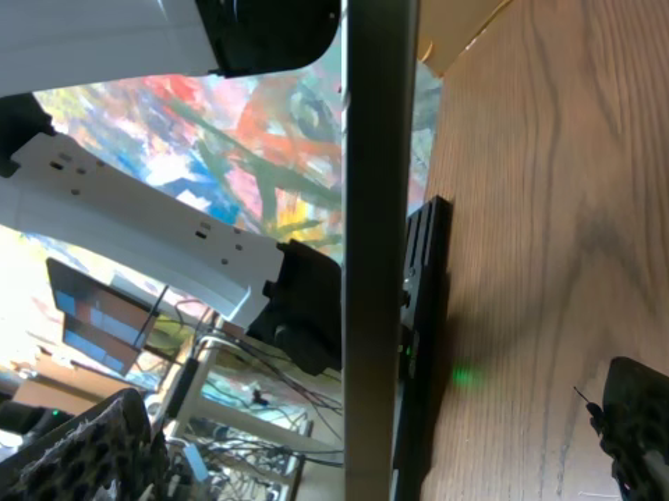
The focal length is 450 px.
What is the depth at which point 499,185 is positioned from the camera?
45.7 centimetres

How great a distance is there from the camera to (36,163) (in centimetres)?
30.6

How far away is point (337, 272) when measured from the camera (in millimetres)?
394

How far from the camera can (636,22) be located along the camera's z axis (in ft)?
1.247

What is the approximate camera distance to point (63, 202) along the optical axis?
0.309 meters

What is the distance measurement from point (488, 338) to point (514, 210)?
0.416 feet

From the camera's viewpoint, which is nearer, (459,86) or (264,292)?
(264,292)

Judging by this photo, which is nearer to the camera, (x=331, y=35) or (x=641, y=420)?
(x=641, y=420)

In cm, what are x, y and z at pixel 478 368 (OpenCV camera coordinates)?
(11.7, 9.6, 36.1)

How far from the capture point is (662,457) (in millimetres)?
70

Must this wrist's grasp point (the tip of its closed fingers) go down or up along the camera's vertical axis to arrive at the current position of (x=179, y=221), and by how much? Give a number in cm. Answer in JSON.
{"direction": "up", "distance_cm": 5.6}

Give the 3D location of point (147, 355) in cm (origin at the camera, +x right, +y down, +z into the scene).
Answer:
(-95.2, 53.6, 235.6)

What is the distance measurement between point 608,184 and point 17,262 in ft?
8.189

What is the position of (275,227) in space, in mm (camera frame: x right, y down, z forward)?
(-171, -68, 1336)

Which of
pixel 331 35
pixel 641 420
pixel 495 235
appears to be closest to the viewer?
pixel 641 420

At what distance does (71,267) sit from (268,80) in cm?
104.4

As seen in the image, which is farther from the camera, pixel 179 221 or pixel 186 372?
pixel 186 372

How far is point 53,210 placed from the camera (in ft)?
1.024

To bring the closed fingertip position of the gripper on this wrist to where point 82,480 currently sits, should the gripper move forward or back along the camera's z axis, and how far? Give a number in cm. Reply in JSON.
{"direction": "back", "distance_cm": 1.9}

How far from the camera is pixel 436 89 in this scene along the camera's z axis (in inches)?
32.04

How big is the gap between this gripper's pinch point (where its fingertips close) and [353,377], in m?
0.032

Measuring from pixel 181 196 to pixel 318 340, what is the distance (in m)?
1.095

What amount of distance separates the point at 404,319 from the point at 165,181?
105.1 centimetres

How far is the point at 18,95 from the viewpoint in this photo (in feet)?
1.052

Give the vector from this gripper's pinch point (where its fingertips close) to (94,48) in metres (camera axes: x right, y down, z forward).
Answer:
(-0.125, -0.136, 0.136)

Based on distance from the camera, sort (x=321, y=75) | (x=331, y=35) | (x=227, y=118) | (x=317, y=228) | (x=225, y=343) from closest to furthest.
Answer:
(x=331, y=35) < (x=321, y=75) < (x=227, y=118) < (x=317, y=228) < (x=225, y=343)
